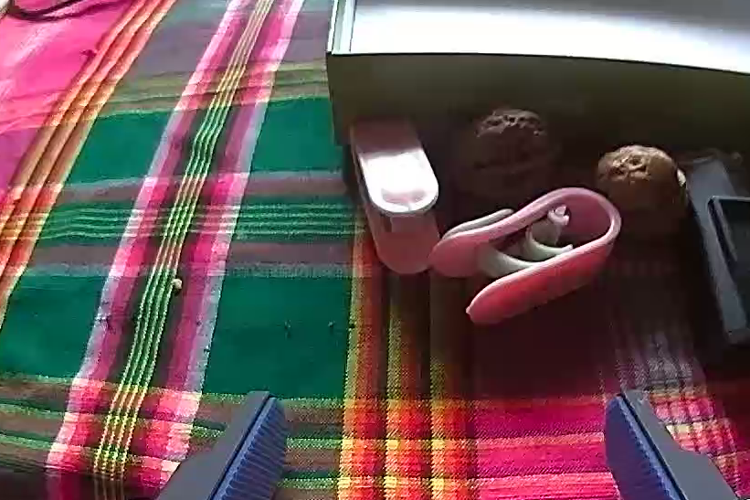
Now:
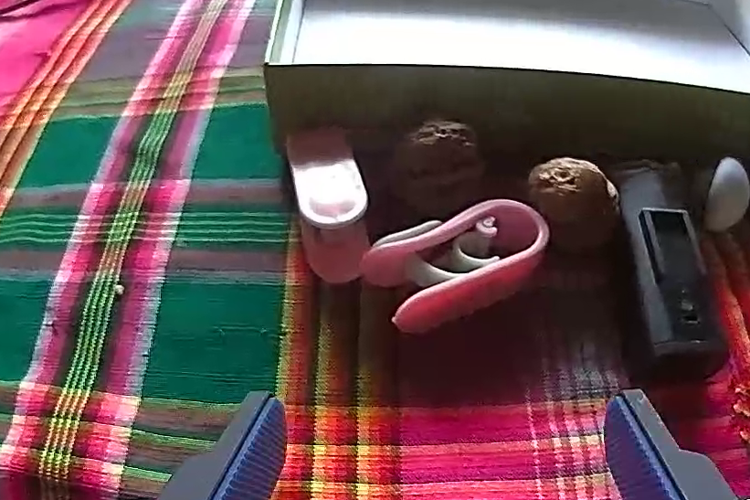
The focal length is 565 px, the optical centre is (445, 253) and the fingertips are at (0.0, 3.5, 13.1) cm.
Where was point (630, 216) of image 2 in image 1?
[699, 204]
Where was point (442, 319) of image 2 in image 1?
[516, 309]
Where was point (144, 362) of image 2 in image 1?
[206, 357]
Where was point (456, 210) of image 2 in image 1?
[527, 199]
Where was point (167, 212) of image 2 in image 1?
[226, 205]
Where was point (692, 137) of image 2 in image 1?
out of view
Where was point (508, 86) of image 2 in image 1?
[571, 75]
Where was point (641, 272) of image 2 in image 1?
[712, 261]
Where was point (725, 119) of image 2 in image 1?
out of view
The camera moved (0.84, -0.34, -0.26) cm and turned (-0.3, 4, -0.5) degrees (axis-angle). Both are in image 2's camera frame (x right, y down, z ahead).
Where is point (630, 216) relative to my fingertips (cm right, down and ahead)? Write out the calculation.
Same point in image 1: (699, 204)
Lens distortion: too large to triangulate
Estimated depth ~ 15.5 cm
Right of the camera ~ 5.3 cm
Down from the camera ~ -1.1 cm
Offset = (right, down, depth) - fingertips = (5.3, -1.1, 15.5) - (0.0, 3.5, 13.1) = (5.3, -4.6, 2.4) cm
Between the fingers? no
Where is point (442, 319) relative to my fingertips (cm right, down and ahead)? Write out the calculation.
Same point in image 1: (516, 309)
Lens distortion: small
Without the rotation = (516, 309) rotated by (0.3, -4, 0.5) degrees = (476, 306)
Disparity in x = 476 - 442 = 34 px
Pixels from centre = 476 - 445 = 31 px
Depth = (focal length * move right - pixels from centre * move ahead) / disparity = (565 * 0.84 - 31 * (-0.26)) / 34 = (474.6 - (-8.06)) / 34 = 482.66 / 34 = 14.2 cm
Right of the camera = (x - centre x) * depth / focal length = (442 - 445) * 14.2 / 565 = -0.1 cm
Down from the camera = (y - centre y) * depth / focal length = (319 - 253) * 14.2 / 565 = 1.7 cm
Offset = (right, down, depth) - fingertips = (-0.1, 1.7, 14.2) - (0.0, 3.5, 13.1) = (-0.1, -1.8, 1.1) cm
Between the fingers? no
